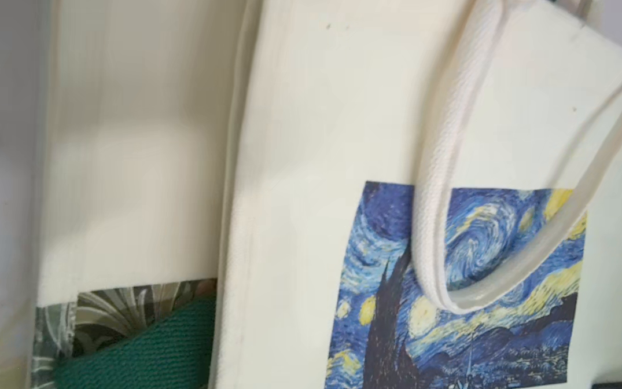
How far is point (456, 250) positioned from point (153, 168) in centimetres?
16.6

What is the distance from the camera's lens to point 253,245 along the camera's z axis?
0.477 ft

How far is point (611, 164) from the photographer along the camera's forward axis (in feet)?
0.864

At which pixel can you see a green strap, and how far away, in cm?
(133, 375), 14.0 cm

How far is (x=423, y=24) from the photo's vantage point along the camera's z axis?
0.157 meters

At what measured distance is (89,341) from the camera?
0.139 metres

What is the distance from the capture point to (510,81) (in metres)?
0.202

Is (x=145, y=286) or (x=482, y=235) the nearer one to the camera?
(x=145, y=286)

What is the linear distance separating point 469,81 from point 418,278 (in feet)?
0.304

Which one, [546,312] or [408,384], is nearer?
[408,384]

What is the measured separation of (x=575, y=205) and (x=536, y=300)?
0.213ft

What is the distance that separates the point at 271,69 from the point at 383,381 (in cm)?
16.6

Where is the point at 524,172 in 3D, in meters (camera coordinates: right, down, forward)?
(0.123, -0.012, 0.230)

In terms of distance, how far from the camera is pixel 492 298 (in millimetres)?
237

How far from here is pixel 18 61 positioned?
0.421 ft

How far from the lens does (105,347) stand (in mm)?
141

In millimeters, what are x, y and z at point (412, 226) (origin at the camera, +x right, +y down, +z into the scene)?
(49, 15, 191)

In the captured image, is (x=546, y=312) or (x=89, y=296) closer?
(x=89, y=296)
